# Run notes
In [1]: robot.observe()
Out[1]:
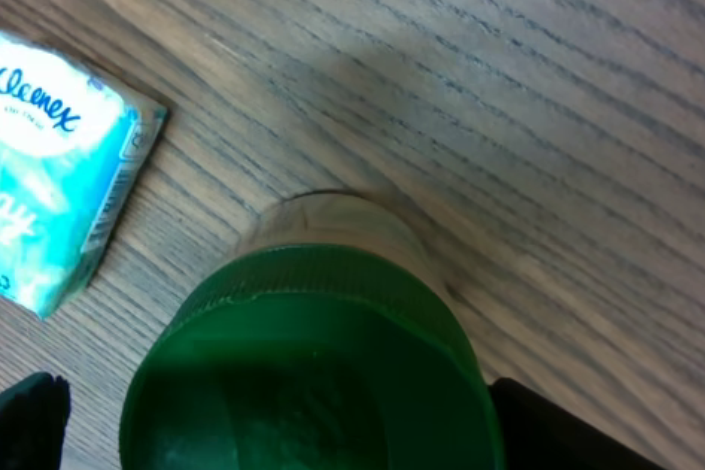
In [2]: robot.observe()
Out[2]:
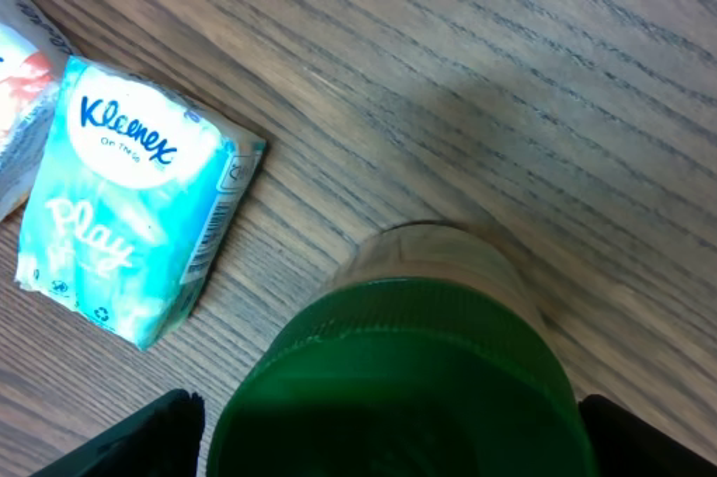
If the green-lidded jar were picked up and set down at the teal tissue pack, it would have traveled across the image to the left.
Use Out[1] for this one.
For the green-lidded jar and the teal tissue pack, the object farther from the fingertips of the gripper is the teal tissue pack.
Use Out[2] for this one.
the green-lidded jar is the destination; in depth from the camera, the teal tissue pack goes closer
